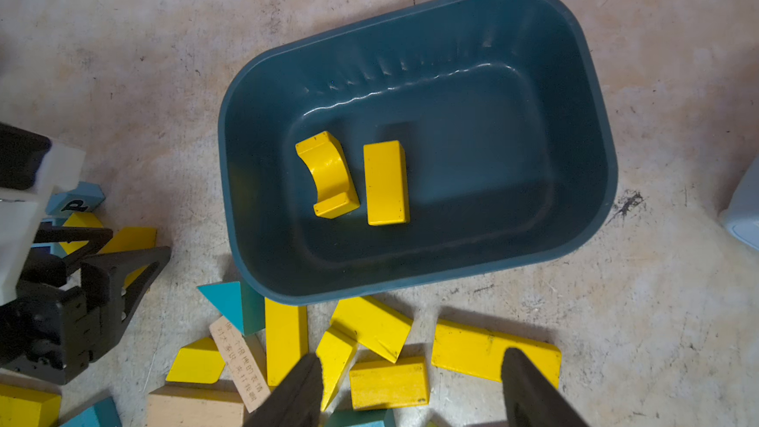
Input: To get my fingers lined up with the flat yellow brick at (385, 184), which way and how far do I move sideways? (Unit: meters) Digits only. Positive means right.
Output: -0.018
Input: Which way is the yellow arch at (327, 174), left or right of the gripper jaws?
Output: left
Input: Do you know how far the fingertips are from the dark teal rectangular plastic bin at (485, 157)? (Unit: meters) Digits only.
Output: 0.181
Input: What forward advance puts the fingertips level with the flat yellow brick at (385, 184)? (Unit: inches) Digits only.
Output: 5.6
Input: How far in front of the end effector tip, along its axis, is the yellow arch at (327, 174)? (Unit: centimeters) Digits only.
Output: 16.1
